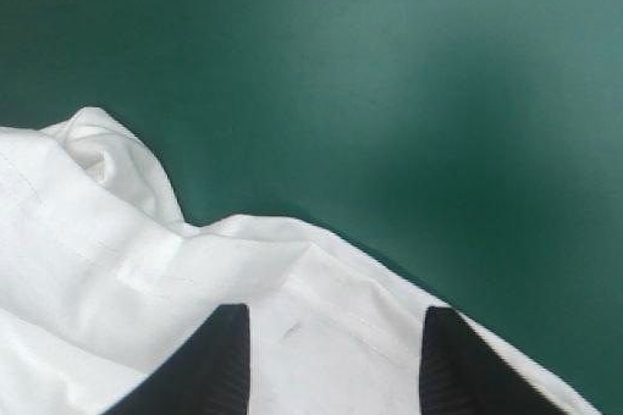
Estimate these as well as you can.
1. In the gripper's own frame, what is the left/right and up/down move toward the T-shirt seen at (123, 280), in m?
left by 0.073 / down by 0.031
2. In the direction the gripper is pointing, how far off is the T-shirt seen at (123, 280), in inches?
3.3
